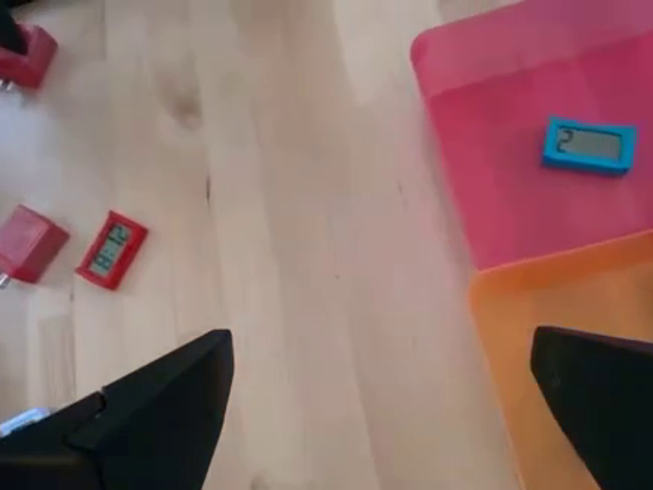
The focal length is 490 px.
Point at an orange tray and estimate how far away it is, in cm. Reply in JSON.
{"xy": [587, 289], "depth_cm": 35.2}
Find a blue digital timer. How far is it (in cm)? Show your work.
Pixel: (587, 147)
Edges: (546, 140), (634, 152)
Span in pixels = sqrt((634 - 546)**2 + (152 - 140)**2) = 89 px
Actual span ~ 6.3 cm
Distance = focal length * actual span / span in pixels = 490 * 6.3 / 89 = 34.7 cm
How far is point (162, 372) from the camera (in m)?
0.082
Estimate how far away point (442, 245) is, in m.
0.382
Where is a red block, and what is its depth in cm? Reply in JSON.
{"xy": [14, 68], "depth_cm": 48.5}
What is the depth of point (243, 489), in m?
0.361
